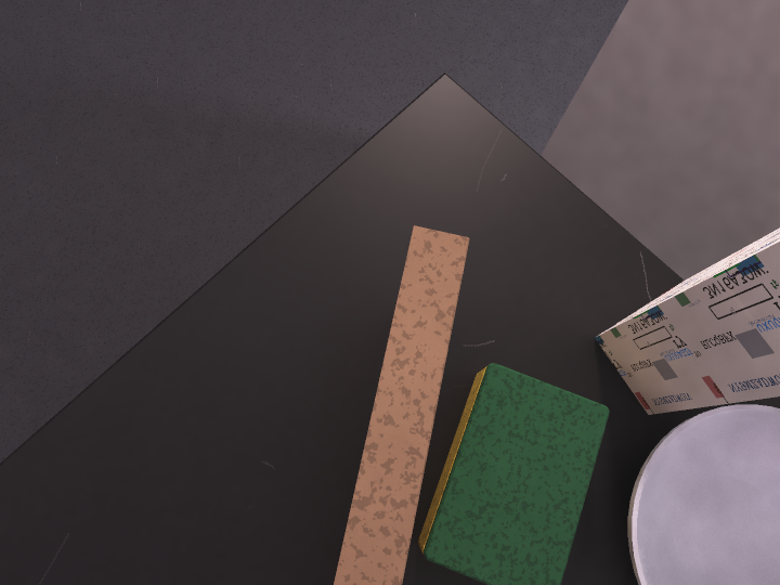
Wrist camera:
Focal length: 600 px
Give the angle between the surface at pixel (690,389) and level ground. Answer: About 90 degrees
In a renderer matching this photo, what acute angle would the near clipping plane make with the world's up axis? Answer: About 75 degrees
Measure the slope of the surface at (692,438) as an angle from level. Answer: About 42 degrees
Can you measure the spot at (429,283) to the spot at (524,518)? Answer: About 13.7 cm
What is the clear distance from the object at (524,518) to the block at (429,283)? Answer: About 1.5 cm
